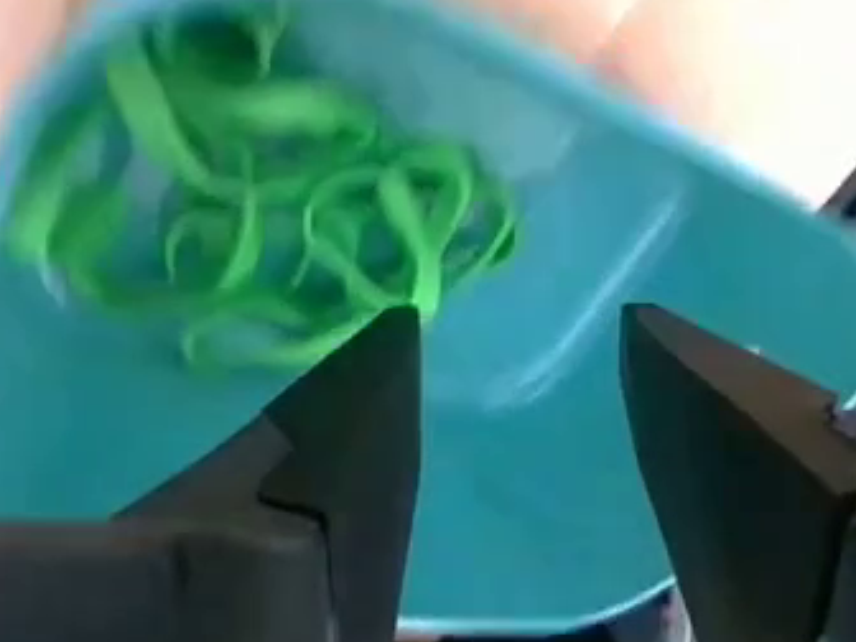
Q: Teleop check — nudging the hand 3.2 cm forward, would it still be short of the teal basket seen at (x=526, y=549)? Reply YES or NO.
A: YES
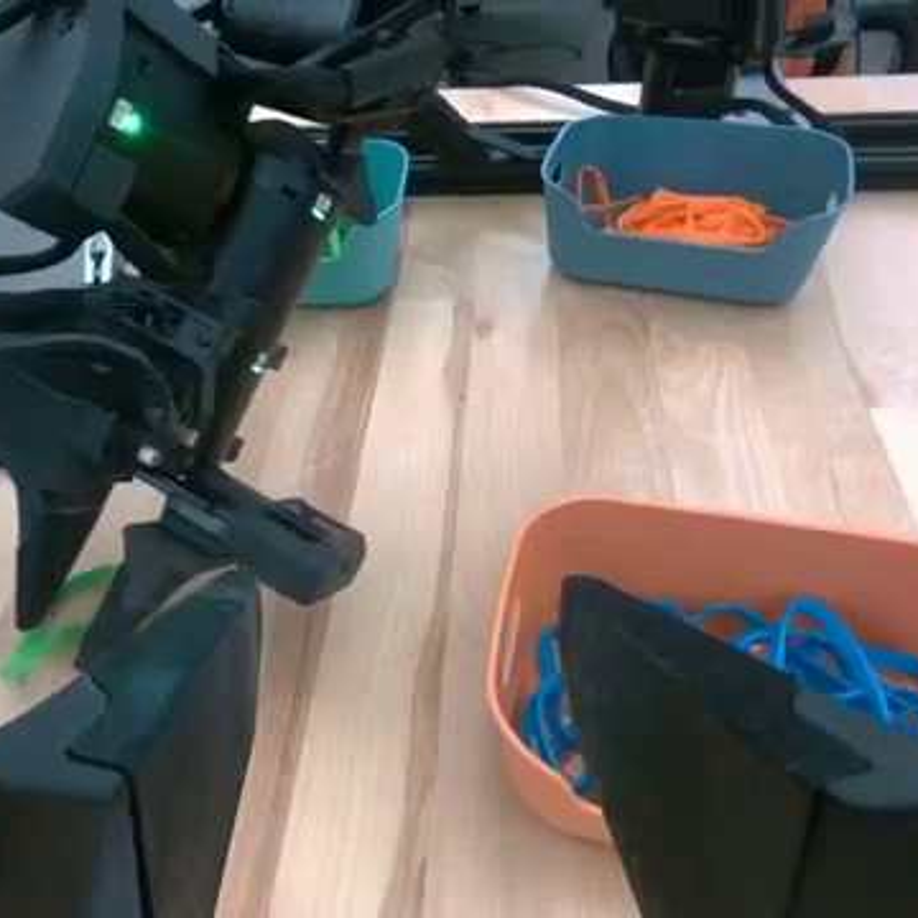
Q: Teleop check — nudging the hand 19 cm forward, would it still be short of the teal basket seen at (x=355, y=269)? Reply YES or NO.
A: YES
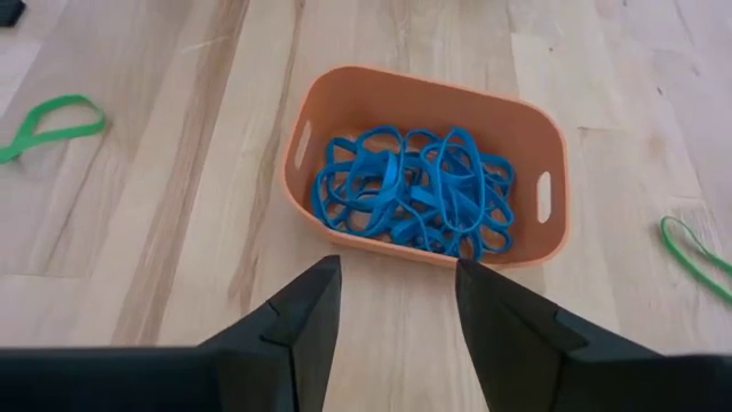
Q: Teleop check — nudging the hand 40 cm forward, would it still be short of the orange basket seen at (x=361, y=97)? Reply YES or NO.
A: NO
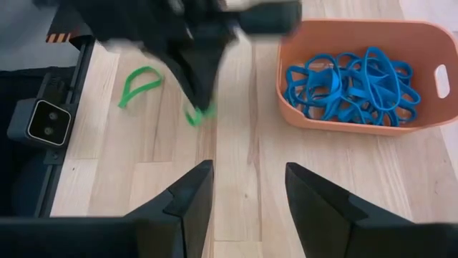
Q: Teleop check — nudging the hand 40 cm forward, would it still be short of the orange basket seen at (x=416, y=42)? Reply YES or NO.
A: NO
